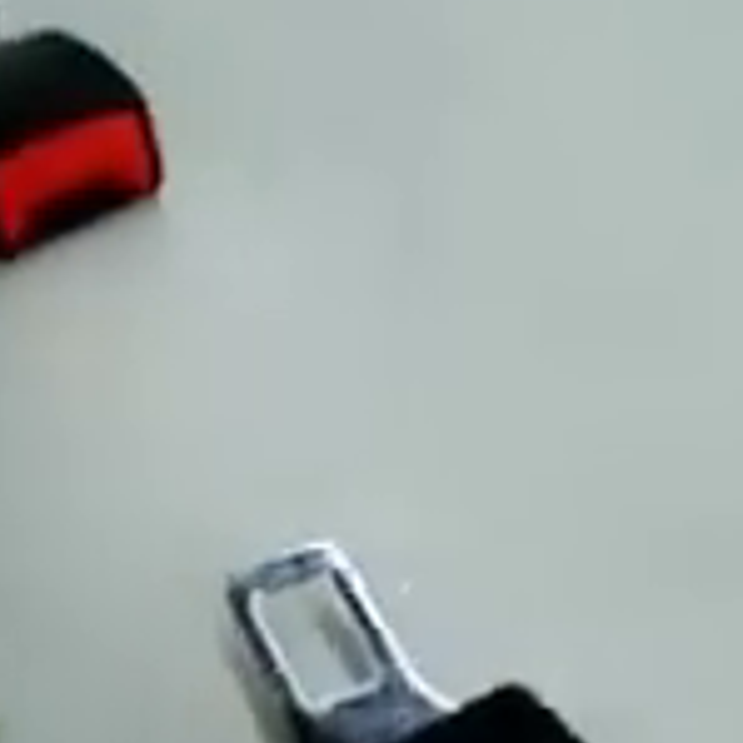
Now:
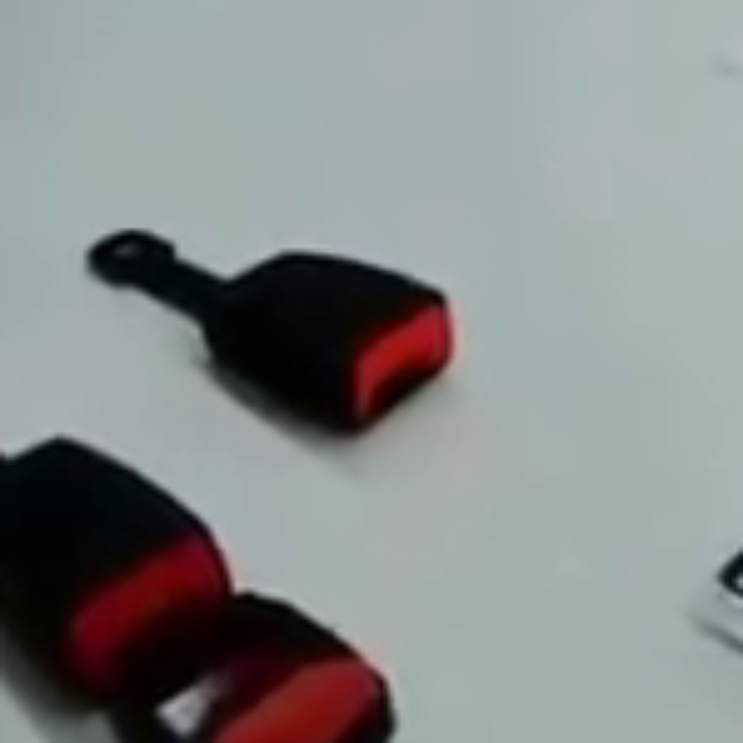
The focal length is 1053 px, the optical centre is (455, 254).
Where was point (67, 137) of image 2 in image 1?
out of view
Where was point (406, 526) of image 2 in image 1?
out of view
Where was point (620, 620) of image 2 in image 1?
[127, 583]
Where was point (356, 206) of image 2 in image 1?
out of view
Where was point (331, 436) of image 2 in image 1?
out of view
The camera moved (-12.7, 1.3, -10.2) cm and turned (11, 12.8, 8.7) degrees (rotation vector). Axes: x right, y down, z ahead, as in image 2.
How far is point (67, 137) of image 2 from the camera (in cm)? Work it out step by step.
In image 1: out of view, so can't triangulate
Estimated depth ~ 50.8 cm
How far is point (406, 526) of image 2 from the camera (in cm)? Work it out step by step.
In image 1: out of view, so can't triangulate
Estimated depth ~ 28.1 cm
